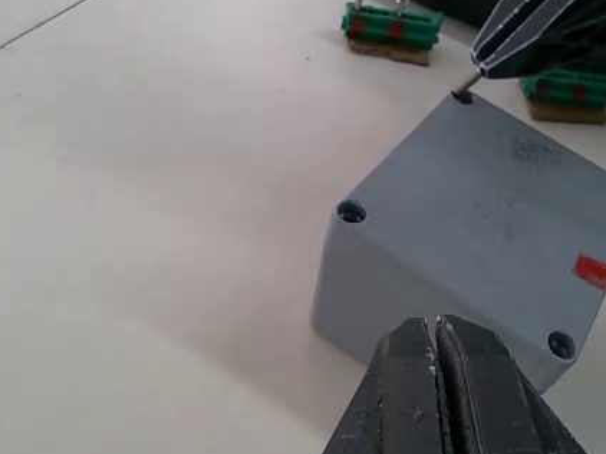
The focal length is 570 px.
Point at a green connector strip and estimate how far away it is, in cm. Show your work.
Location: (375, 25)
Opposite edges: (342, 20), (439, 33)
Size in pixels = sqrt((439 - 342)^2 + (33 - 20)^2) = 98 px
Actual size: about 4.5 cm
Depth = focal length * actual size / size in pixels = 570 * 4.5 / 98 = 26.2 cm
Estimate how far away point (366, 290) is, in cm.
14.9
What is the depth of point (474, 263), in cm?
13.8
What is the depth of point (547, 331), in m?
0.132
